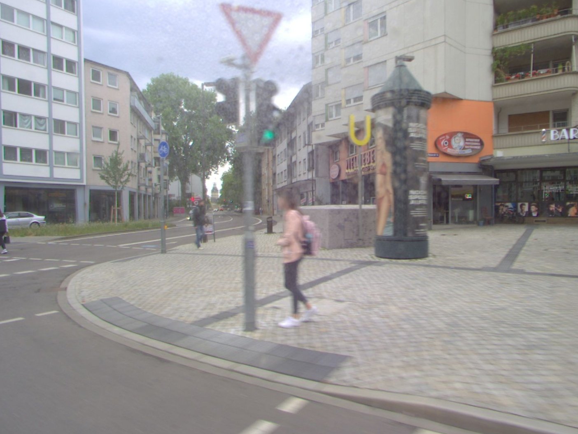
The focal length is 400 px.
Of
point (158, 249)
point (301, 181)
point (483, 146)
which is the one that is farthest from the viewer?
point (301, 181)

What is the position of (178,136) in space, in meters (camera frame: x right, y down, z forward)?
(-21.60, -15.19, 81.74)

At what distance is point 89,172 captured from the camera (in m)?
42.0

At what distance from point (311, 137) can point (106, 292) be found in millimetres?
35747

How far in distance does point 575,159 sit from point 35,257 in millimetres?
23787

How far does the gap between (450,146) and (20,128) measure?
3551 cm

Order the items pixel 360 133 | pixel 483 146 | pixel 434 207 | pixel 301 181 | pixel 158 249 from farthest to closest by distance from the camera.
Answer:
pixel 301 181, pixel 360 133, pixel 434 207, pixel 483 146, pixel 158 249

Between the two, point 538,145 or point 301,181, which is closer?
point 538,145

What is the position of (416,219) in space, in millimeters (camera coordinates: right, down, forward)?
(3454, 72, 10674)

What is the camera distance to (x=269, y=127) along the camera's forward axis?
16.6 feet

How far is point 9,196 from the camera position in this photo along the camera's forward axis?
39.2 metres

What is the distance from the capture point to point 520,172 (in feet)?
80.3

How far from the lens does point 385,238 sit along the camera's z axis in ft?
35.7

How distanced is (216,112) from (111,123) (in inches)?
1712

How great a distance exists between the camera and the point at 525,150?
68.4ft

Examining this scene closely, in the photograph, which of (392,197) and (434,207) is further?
(434,207)

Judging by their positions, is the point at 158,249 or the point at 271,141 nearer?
the point at 271,141

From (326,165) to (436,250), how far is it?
27499 millimetres

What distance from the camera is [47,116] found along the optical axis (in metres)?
38.5

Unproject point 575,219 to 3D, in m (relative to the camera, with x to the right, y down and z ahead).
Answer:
(15.25, 0.10, 20.27)

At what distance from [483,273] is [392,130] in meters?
4.32

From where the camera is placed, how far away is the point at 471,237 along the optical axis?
16258 mm

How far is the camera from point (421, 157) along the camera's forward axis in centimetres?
1072
